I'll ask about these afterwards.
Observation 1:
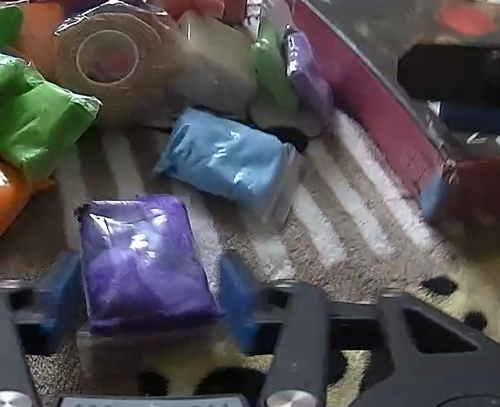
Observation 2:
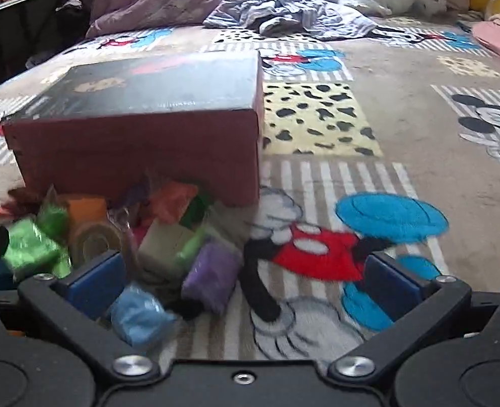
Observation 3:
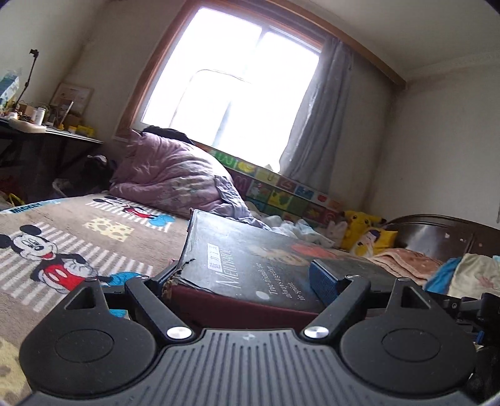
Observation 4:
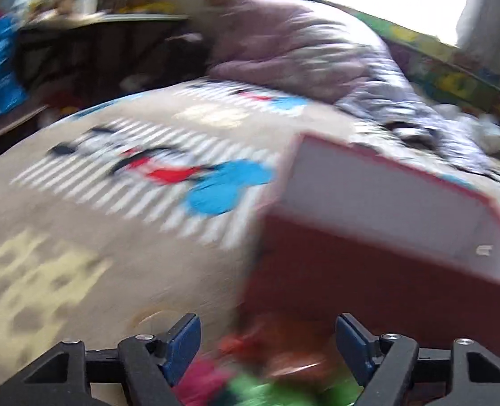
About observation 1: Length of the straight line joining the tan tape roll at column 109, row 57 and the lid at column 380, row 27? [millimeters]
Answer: 177 millimeters.
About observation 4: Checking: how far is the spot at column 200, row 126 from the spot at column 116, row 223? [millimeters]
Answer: 352 millimeters.
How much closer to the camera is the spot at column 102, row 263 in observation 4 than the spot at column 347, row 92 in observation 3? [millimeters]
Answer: 1434 millimeters.
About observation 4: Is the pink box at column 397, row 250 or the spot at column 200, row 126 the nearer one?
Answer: The pink box at column 397, row 250.
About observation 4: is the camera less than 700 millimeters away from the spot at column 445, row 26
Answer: No.
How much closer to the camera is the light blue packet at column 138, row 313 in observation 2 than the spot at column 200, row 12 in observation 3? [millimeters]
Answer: 1214 millimeters.
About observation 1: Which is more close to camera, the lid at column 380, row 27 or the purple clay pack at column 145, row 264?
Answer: The purple clay pack.
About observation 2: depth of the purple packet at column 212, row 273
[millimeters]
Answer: 285 millimeters.
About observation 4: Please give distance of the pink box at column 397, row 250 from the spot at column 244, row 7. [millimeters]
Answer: 1242 millimeters.
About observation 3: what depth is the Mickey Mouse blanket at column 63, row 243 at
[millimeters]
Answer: 387 millimeters.
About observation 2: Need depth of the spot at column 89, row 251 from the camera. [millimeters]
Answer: 294 millimeters.
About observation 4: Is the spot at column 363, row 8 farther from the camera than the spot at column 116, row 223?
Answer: Yes.
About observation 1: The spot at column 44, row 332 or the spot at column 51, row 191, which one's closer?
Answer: The spot at column 44, row 332.
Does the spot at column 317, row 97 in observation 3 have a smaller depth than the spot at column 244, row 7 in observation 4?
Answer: No.
